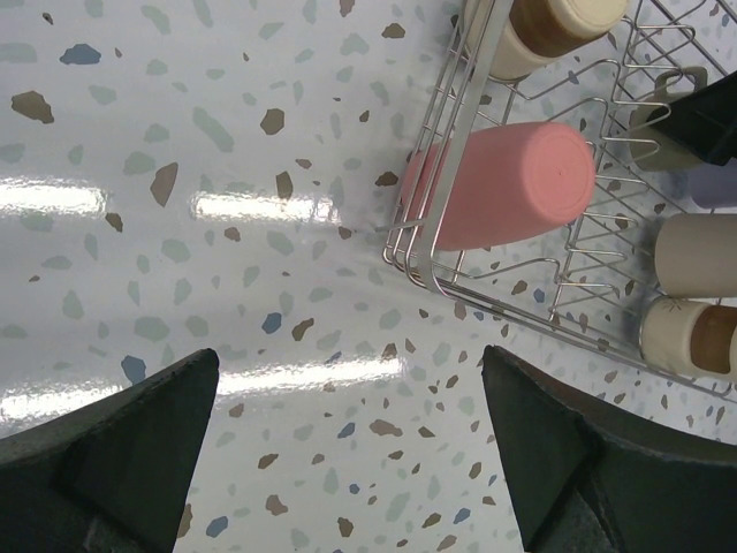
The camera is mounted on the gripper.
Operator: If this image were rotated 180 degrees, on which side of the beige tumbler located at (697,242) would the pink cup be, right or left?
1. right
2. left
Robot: 1. right
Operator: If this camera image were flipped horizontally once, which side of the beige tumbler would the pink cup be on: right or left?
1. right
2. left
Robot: 1. right
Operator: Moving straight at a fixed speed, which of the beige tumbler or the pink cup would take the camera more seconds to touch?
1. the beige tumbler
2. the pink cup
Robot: 1. the beige tumbler
